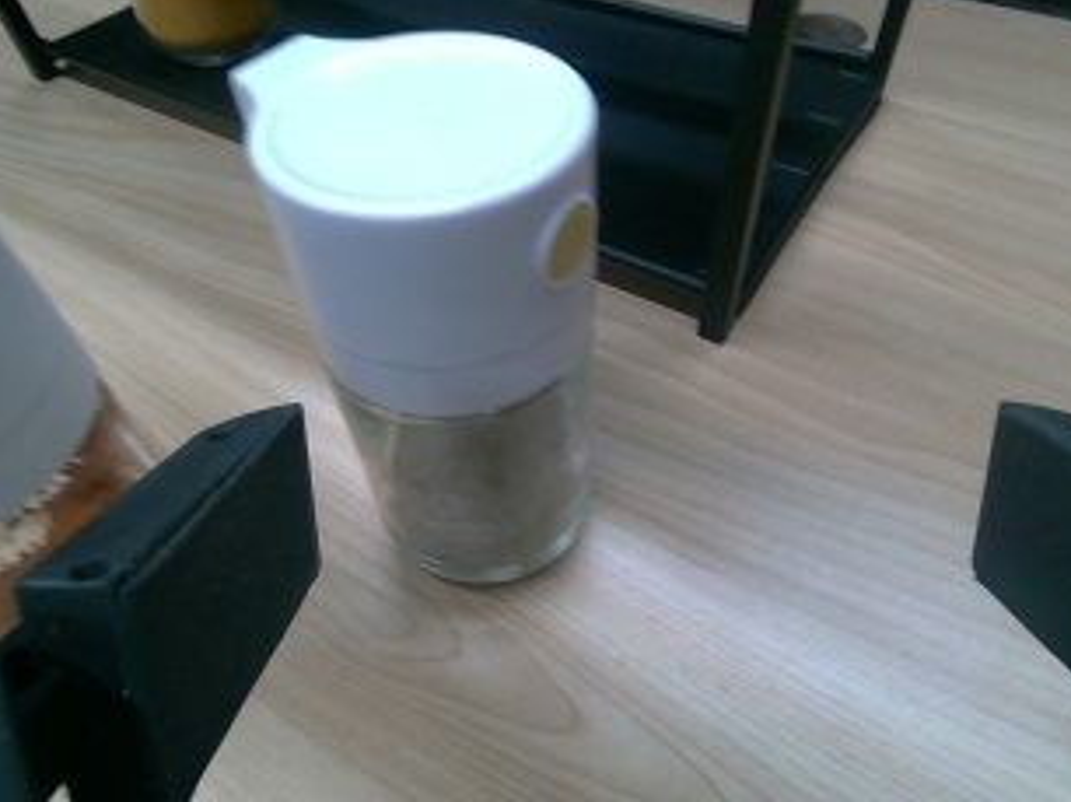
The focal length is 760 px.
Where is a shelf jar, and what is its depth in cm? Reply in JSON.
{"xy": [204, 1], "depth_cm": 35.5}
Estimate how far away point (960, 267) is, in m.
0.296
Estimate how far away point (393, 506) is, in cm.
18.7
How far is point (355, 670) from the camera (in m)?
0.197
